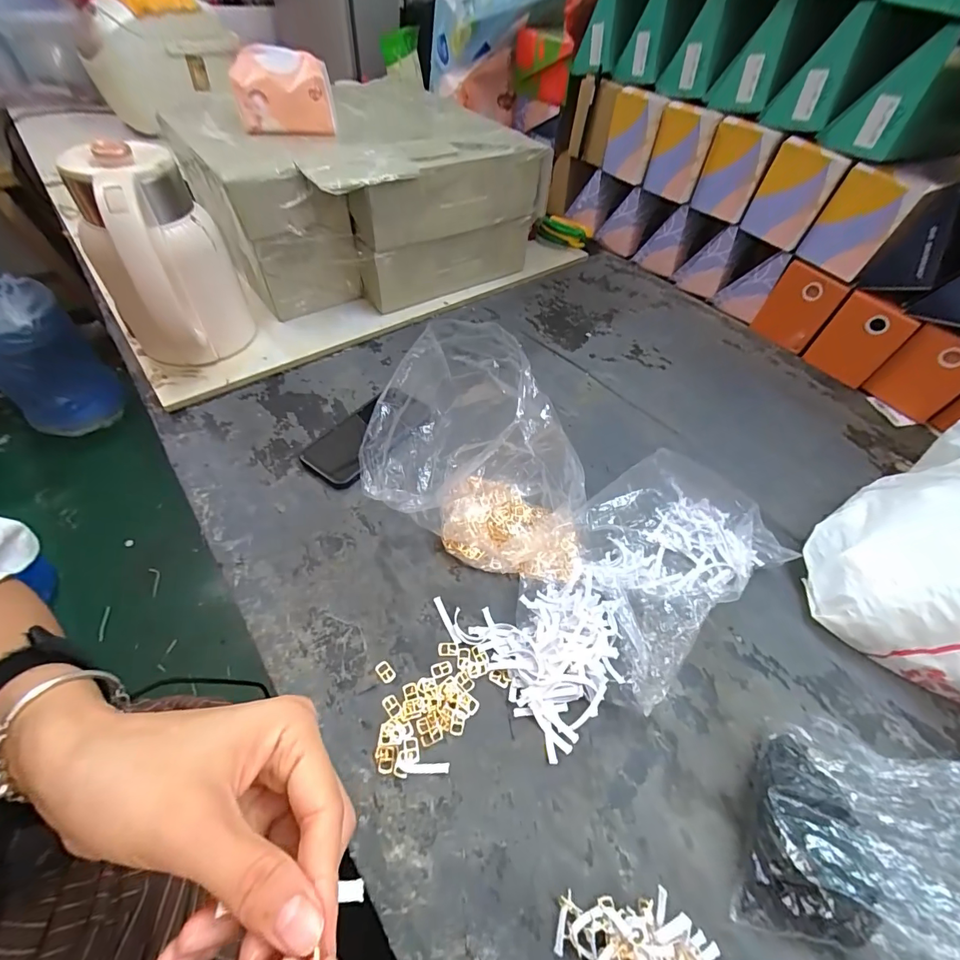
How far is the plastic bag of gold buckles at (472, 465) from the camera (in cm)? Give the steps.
Opposite edges: (474, 322), (474, 569)
Physical span ~ 22.2 cm
Span in pixels = 569 - 322 = 247 px
Focal length ~ 430 px
Depth = focal length * physical span / span in pixels = 430 * 22.2 / 247 = 38.6 cm
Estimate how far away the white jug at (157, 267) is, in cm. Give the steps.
Opposite edges: (93, 141), (219, 360)
Physical span ~ 31.7 cm
Span in pixels = sqrt((219 - 93)**2 + (360 - 141)**2) = 253 px
Depth = focal length * physical span / span in pixels = 430 * 31.7 / 253 = 53.9 cm
